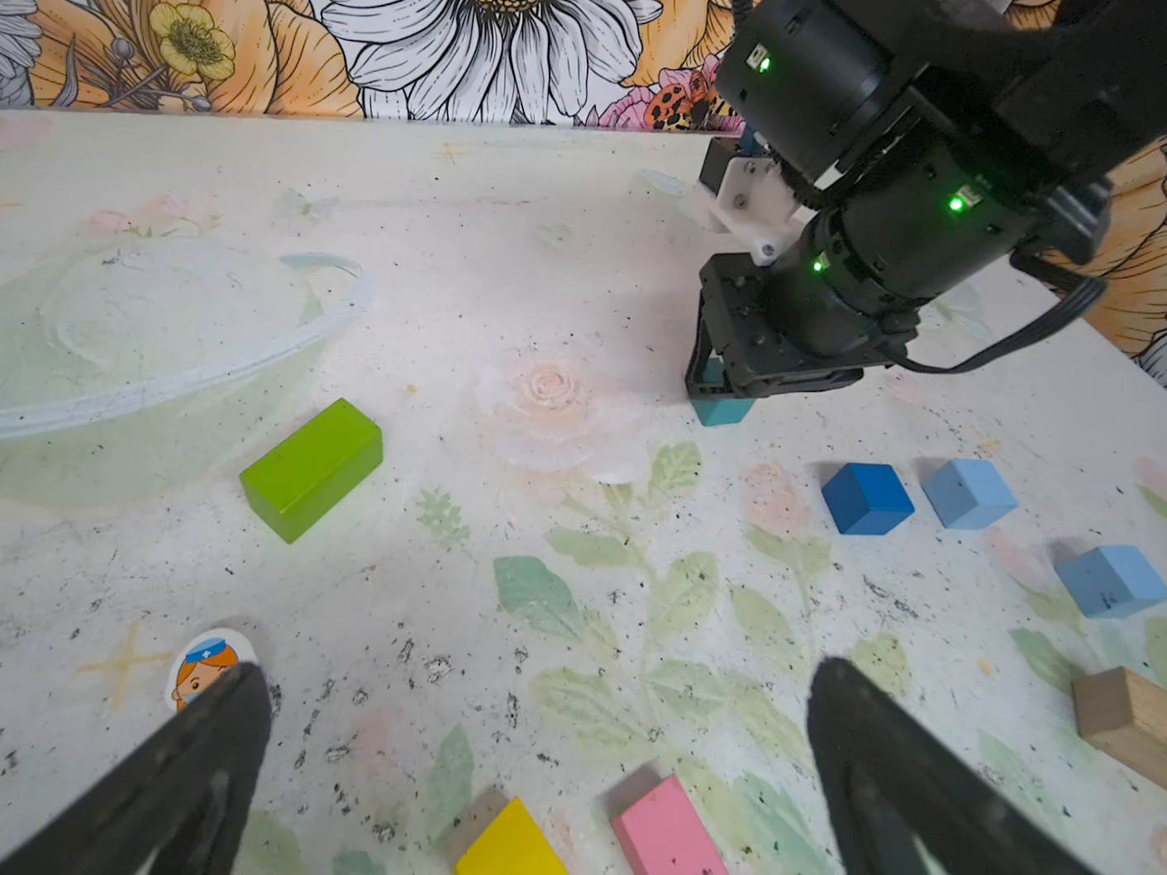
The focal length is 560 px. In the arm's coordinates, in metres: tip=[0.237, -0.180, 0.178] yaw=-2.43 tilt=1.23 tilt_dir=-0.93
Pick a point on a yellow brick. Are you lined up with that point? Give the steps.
Yellow brick: pixel (515, 850)
Where the gripper would land if lowered straight down: (455, 835)
Error right in the picture ≈ 0.020 m
Error up in the picture ≈ -0.006 m
Picture right, in the arm's axes = (cos(yaw), sin(yaw)) = (cos(-2.43), sin(-2.43)) = (-0.757, -0.653)
Picture up, in the arm's axes = (-sin(yaw), cos(yaw)) = (0.653, -0.757)
Move = error right * picture right + error up * picture up = 0.020 * (-0.757, -0.653) + (-0.006) * (0.653, -0.757) = (-0.019, -0.009) m
New position = tip + move = (0.237, -0.180) + (-0.019, -0.009) = (0.218, -0.189) m
Distance to move = sqrt((-0.019)^2 + (-0.009)^2) = 0.021 m
Lined up (within 0.02 m)? 0.021 >= 0.02, so no
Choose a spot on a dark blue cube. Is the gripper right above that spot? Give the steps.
Dark blue cube: pixel (867, 500)
Where the gripper would land if lowered straight down: (455, 835)
Error right in the picture ≈ 0.216 m
Error up in the picture ≈ 0.140 m
Picture right, in the arm's axes = (cos(yaw), sin(yaw)) = (cos(-2.43), sin(-2.43)) = (-0.757, -0.653)
Picture up, in the arm's axes = (-sin(yaw), cos(yaw)) = (0.653, -0.757)
Move = error right * picture right + error up * picture up = 0.216 * (-0.757, -0.653) + 0.140 * (0.653, -0.757) = (-0.072, -0.247) m
New position = tip + move = (0.237, -0.180) + (-0.072, -0.247) = (0.165, -0.427) m
Distance to move = sqrt((-0.072)^2 + (-0.247)^2) = 0.257 m
Lined up (within 0.02 m)? 0.257 >= 0.02, so no
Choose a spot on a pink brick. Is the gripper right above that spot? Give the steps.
Pink brick: pixel (667, 840)
Where the gripper would land if lowered straight down: (455, 835)
Error right in the picture ≈ 0.079 m
Error up in the picture ≈ -0.002 m
Picture right, in the arm's axes = (cos(yaw), sin(yaw)) = (cos(-2.43), sin(-2.43)) = (-0.757, -0.653)
Picture up, in the arm's axes = (-sin(yaw), cos(yaw)) = (0.653, -0.757)
Move = error right * picture right + error up * picture up = 0.079 * (-0.757, -0.653) + (-0.002) * (0.653, -0.757) = (-0.061, -0.050) m
New position = tip + move = (0.237, -0.180) + (-0.061, -0.050) = (0.176, -0.230) m
Distance to move = sqrt((-0.061)^2 + (-0.050)^2) = 0.079 m
Lined up (within 0.02 m)? 0.079 >= 0.02, so no
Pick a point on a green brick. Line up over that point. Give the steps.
Green brick: pixel (311, 467)
Where the gripper would land if lowered straight down: (455, 835)
Error right in the picture ≈ -0.083 m
Error up in the picture ≈ 0.126 m
Picture right, in the arm's axes = (cos(yaw), sin(yaw)) = (cos(-2.43), sin(-2.43)) = (-0.757, -0.653)
Picture up, in the arm's axes = (-sin(yaw), cos(yaw)) = (0.653, -0.757)
Move = error right * picture right + error up * picture up = -0.083 * (-0.757, -0.653) + 0.126 * (0.653, -0.757) = (0.145, -0.041) m
New position = tip + move = (0.237, -0.180) + (0.145, -0.041) = (0.382, -0.221) m
Distance to move = sqrt(0.145^2 + (-0.041)^2) = 0.151 m
Lined up to begin with (within 0.02 m)? 0.151 >= 0.02, so no
